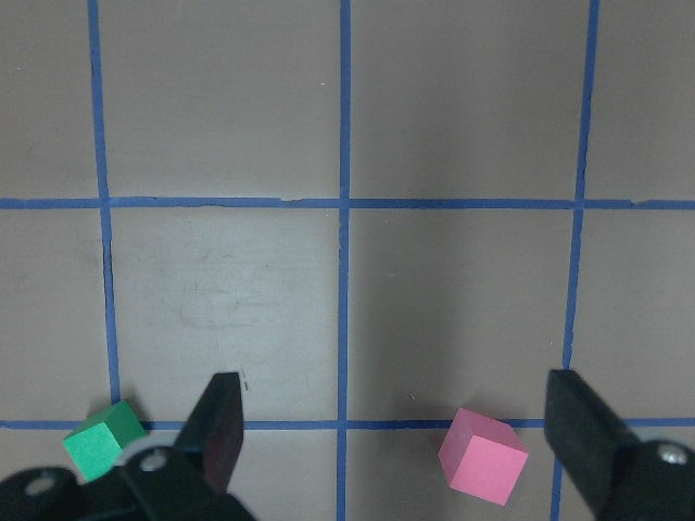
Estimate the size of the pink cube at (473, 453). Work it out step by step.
Actual span ≈ 7.8 cm
Endpoints: (445, 441), (519, 473)
Span in pixels = √((519 − 445)² + (473 − 441)²) = 81 px
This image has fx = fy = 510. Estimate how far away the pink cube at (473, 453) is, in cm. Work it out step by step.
Distance = focal length × actual span ÷ span in pixels = 510 × 7.8 ÷ 81 = 49.1 cm
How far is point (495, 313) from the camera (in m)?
0.529
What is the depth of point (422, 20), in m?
0.484
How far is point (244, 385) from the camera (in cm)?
53.4
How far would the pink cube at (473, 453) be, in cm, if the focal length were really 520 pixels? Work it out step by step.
Distance = focal length × actual span ÷ span in pixels = 520 × 7.8 ÷ 81 = 50.1 cm
